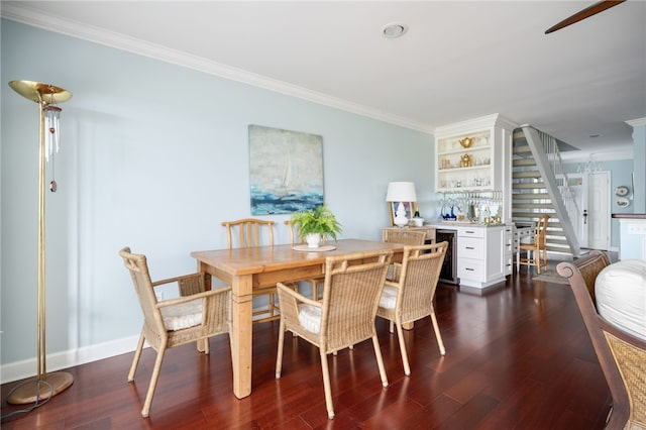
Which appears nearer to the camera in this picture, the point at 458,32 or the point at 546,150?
the point at 458,32

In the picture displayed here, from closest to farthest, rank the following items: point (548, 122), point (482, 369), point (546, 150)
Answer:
point (482, 369)
point (548, 122)
point (546, 150)

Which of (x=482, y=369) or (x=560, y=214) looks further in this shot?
(x=560, y=214)

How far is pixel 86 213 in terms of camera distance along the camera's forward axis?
231cm

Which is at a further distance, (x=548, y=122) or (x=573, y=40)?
(x=548, y=122)

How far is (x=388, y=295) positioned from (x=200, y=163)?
6.52ft

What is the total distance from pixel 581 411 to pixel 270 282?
1901mm

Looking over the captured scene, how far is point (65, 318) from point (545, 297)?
4.93 meters

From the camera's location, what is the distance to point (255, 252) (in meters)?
2.56

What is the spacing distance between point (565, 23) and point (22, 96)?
3316mm

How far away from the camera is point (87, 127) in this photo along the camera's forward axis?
232cm

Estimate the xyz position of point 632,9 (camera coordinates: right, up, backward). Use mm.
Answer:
(2139, 1420, -2145)

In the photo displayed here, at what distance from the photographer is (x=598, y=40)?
2.54 meters

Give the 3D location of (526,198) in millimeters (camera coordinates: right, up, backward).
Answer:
(3854, 316, -5879)

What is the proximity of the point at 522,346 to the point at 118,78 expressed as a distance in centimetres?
386

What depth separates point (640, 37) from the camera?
2494 millimetres

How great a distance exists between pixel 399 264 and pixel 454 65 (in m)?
1.94

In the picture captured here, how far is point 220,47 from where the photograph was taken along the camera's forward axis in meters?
2.60

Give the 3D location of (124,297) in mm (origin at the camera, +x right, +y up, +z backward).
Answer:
(-1571, -652, -2457)

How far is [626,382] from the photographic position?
1148 mm

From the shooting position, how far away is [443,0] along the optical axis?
78.4 inches

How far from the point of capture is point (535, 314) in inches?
128

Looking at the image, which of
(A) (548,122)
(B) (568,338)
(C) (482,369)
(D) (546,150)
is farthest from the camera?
(D) (546,150)
